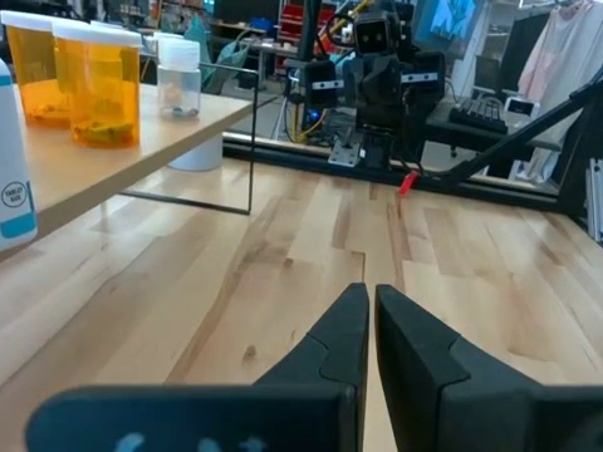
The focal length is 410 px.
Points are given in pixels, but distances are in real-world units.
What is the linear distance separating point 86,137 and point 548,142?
2.443ft

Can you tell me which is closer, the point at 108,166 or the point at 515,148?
the point at 108,166

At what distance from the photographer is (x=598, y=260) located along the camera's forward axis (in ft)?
1.682

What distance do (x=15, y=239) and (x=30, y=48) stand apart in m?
0.176

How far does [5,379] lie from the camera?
268 millimetres

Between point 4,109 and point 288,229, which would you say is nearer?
point 4,109

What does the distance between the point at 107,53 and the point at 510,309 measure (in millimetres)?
413

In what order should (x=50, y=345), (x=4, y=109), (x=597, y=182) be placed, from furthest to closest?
1. (x=597, y=182)
2. (x=50, y=345)
3. (x=4, y=109)

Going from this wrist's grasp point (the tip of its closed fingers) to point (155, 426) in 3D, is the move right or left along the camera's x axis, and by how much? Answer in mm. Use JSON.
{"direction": "left", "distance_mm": 32}

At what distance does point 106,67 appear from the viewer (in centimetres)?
26.8

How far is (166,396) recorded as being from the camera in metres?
0.036

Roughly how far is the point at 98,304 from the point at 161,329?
0.059m

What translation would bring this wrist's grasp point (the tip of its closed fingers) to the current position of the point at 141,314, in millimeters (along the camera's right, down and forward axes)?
(-145, 50, 224)

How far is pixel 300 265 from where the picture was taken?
0.422 m

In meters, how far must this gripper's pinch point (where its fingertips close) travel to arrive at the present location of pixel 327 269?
0.314

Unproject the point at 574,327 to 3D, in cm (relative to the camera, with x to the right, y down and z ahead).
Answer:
(27.8, 10.3, 38.8)

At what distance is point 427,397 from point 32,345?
31.5cm

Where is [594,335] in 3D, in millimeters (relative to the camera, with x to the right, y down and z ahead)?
(294, 110, 379)

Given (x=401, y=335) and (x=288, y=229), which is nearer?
(x=401, y=335)

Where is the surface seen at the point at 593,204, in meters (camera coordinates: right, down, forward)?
(0.485, -0.037, 0.632)

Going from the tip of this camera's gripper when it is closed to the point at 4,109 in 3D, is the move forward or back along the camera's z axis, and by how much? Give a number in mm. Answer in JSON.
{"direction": "forward", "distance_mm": 42}

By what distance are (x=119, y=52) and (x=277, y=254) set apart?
0.236 m

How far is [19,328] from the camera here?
30.5cm

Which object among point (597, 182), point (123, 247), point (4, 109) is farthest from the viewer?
point (597, 182)

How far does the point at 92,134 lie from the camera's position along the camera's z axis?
0.281 m

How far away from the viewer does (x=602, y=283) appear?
1.535ft

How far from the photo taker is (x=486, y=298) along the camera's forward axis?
0.412 meters
